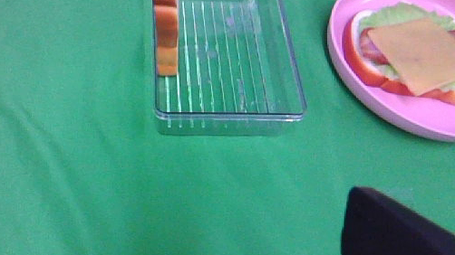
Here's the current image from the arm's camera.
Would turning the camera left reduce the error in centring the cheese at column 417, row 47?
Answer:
No.
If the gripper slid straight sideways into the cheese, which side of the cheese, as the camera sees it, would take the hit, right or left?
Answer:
Left.
